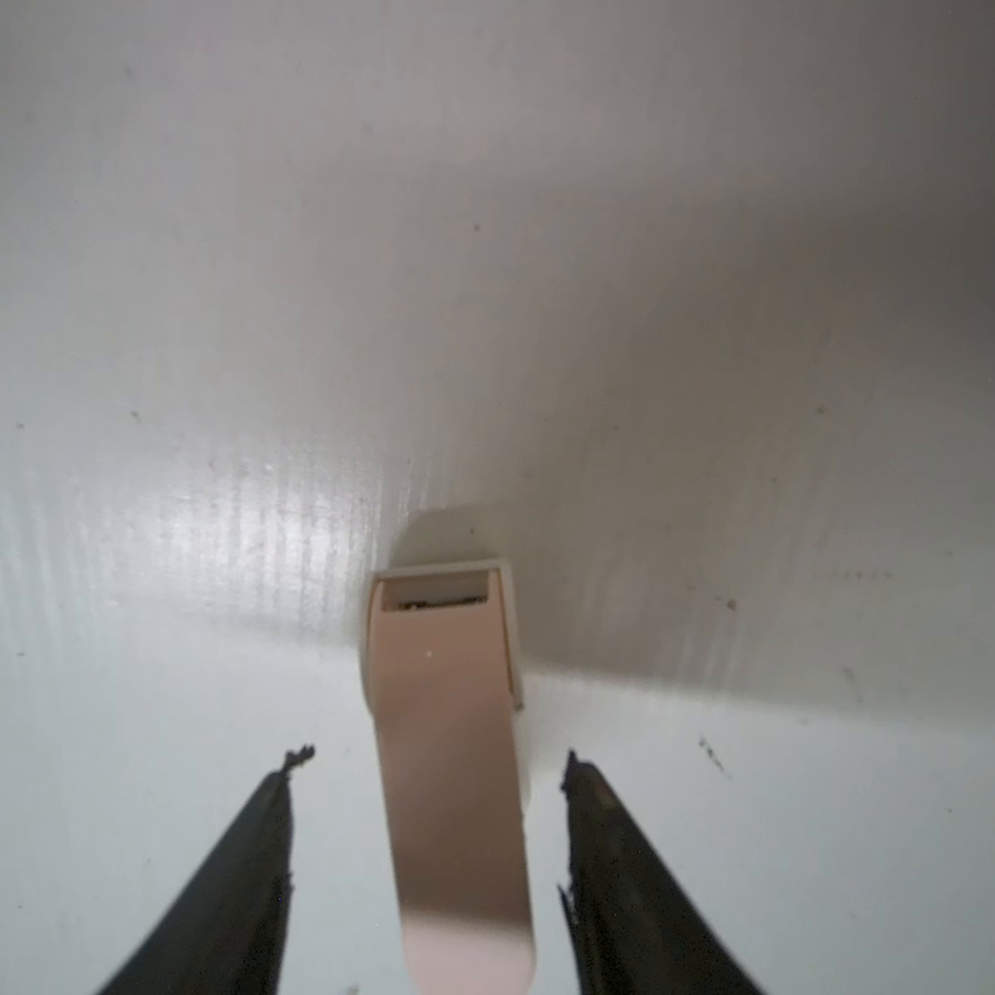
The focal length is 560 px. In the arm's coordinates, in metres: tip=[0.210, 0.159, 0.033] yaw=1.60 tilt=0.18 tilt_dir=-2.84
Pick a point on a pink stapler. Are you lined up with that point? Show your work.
Pink stapler: at (442, 690)
Spot straight below the gripper: (423, 805)
Error right in the picture ~ 0.003 m
Error up in the picture ~ 0.023 m
Picture right, in the arm's axes = (cos(yaw), sin(yaw)) = (cos(1.60), sin(1.60)) = (-0.029, 1.000)
Picture up, in the arm's axes = (-sin(yaw), cos(yaw)) = (-1.000, -0.029)
Move = error right * picture right + error up * picture up = 0.003 * (-0.029, 1.000) + 0.023 * (-1.000, -0.029) = (-0.023, 0.002) m
Target = tip + move = (0.210, 0.159) + (-0.023, 0.002) = (0.187, 0.161) m
Distance to move = sqrt((-0.023)**2 + 0.002**2) = 0.023 m
Lined up (within 0.02 m)? 0.023 >= 0.02, so no
